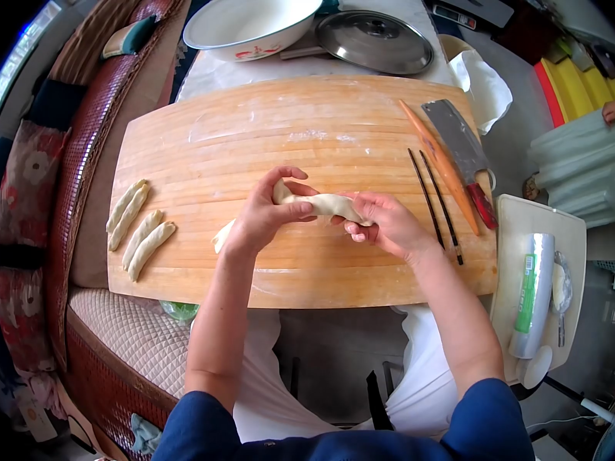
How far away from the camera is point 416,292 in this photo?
1.276ft

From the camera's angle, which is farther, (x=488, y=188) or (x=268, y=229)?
(x=488, y=188)

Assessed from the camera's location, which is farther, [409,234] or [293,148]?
[293,148]

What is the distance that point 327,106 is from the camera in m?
0.448

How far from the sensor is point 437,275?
291mm

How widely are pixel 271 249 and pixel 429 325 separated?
33.8cm

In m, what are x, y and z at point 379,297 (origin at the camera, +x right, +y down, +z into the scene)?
(0.126, 0.117, 0.393)

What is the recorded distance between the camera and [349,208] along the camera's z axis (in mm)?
326

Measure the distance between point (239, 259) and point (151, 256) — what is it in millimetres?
297

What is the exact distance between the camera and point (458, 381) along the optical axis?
258 millimetres

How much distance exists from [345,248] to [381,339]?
2.012ft

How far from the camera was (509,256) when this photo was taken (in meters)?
0.405

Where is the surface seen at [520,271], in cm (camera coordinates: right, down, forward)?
(52.4, 9.6, 40.0)

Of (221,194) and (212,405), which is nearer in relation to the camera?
(212,405)

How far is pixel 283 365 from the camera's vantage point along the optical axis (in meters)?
0.797

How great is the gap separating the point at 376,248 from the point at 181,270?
15.22 inches

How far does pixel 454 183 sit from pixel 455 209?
0.054m

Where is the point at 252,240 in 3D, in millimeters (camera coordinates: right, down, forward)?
(-73, 13, 310)

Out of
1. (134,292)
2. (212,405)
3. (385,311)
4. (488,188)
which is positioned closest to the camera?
(212,405)

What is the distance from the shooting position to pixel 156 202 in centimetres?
46.8

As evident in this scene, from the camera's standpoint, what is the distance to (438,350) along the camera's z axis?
1.085ft

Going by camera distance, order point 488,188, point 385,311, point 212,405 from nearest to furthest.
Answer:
point 212,405 → point 488,188 → point 385,311

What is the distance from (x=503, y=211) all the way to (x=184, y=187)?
2.398 feet
